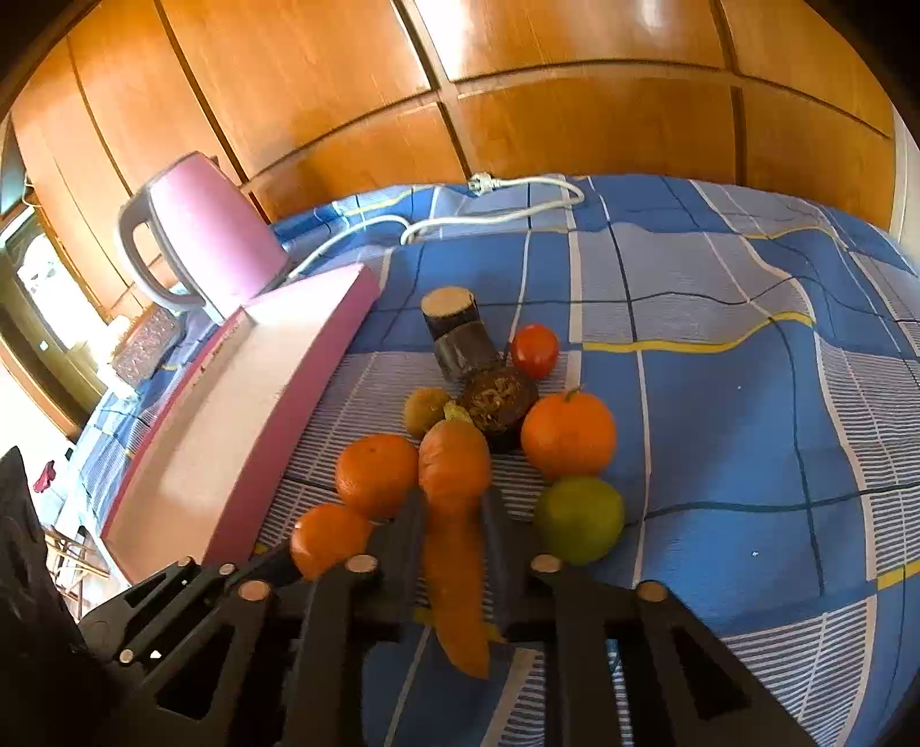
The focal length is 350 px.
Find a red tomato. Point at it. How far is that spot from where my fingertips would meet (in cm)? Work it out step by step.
Where the fingertips would meet: at (455, 497), depth ≈ 12.9 cm
Red tomato: at (534, 349), depth ≈ 17.4 cm
Forward = object depth - fingertip depth = 17.4 - 12.9 = 4.5 cm
Right of the fingertips ≈ 4.0 cm
Down from the fingertips ≈ -6.2 cm
Straight-line distance = √(forward² + right² + down²) = √(4.5² + 4.0² + (-6.2)²) = 8.6 cm
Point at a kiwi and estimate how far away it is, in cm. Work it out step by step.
Location: (425, 409)
Edges: (405, 427), (443, 389)
Size in the image = √((443 - 405)² + (427 - 389)²) = 54 px
Physical size ≈ 2.6 cm
Depth = focal length · physical size / size in the image = 350 · 2.6 / 54 = 16.9 cm
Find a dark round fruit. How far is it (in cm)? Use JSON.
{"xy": [498, 402], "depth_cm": 15.7}
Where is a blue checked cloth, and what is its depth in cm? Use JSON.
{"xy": [747, 402], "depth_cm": 13.0}
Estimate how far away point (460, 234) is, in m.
0.312
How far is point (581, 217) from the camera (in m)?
0.286
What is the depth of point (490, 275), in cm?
26.2
